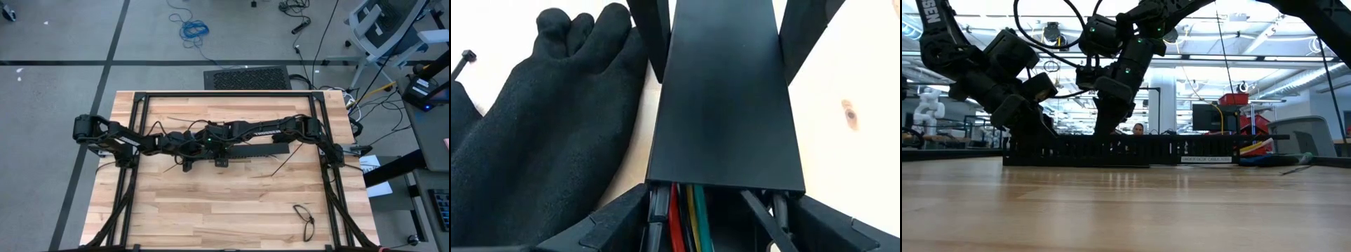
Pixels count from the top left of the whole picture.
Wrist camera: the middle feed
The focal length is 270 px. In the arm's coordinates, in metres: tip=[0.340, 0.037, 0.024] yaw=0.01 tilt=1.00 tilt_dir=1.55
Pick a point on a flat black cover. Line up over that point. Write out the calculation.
Flat black cover: pixel (723, 91)
Where the gripper would land: (715, 199)
Error right in the picture ≈ 0.002 m
Error up in the picture ≈ 0.033 m
Picture right, in the arm's axes = (cos(yaw), sin(yaw)) = (cos(0.01), sin(0.01)) = (1.000, 0.010)
Picture up, in the arm's axes = (-sin(yaw), cos(yaw)) = (-0.010, 1.000)
Move = error right * picture right + error up * picture up = 0.002 * (1.000, 0.010) + 0.033 * (-0.010, 1.000) = (0.002, 0.033) m
New position = tip + move = (0.340, 0.037) + (0.002, 0.033) = (0.342, 0.070) m
Length of the move = sqrt(0.002^2 + 0.033^2) = 0.033 m
Lined up before the move (within 0.02 m)? 0.033 >= 0.02, so no
